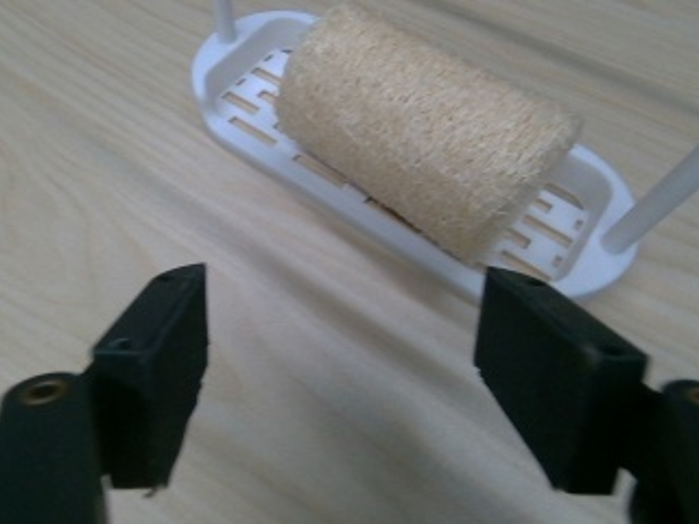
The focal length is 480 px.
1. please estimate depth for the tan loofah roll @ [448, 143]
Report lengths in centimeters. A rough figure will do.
I'd estimate 13 centimeters.
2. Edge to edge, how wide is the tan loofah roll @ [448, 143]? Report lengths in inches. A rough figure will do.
Around 2 inches across.
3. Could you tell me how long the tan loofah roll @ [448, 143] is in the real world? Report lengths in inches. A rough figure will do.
Best guess, 3 inches.
